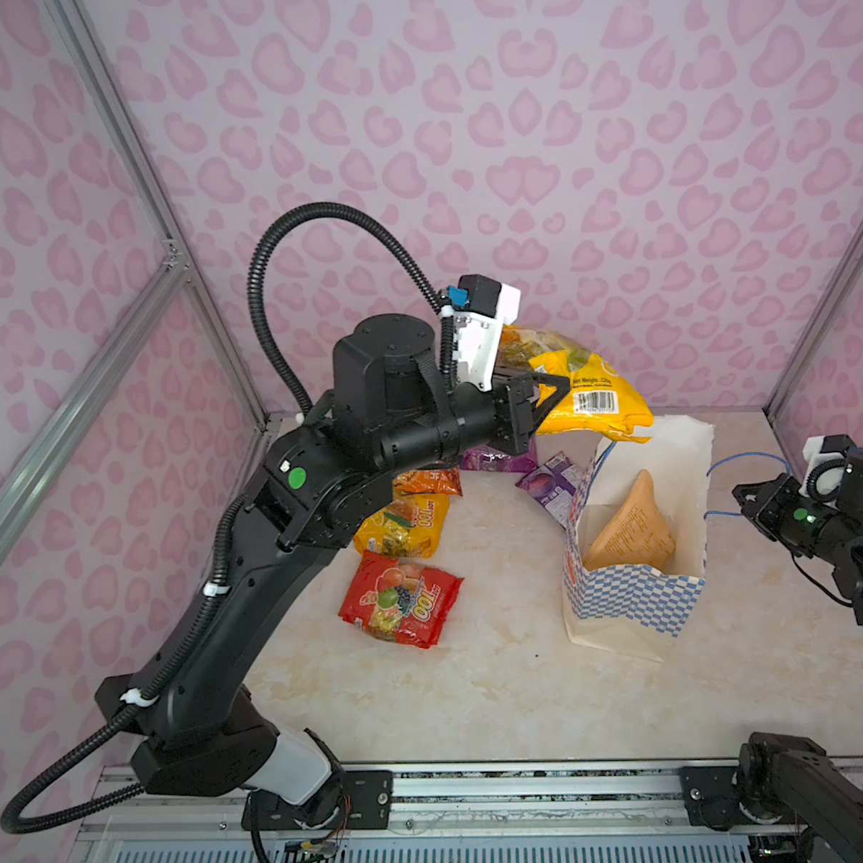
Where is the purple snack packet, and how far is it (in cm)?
(556, 483), 106.7 cm
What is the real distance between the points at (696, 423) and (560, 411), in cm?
41.9
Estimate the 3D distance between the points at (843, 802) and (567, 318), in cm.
85.7
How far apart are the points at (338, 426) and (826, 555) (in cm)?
52.0
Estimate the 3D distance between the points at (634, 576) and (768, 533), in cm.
17.0
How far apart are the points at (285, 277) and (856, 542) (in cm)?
96.1
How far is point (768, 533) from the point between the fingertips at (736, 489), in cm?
9.9
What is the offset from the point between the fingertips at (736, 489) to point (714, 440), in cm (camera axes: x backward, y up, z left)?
-7.9, 7.0, -0.4
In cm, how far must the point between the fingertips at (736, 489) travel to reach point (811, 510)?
13.3
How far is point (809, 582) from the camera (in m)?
0.597
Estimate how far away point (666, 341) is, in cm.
112.6
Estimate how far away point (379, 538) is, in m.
0.962
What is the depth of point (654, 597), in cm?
74.0
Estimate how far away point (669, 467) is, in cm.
94.2
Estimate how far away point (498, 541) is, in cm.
101.7
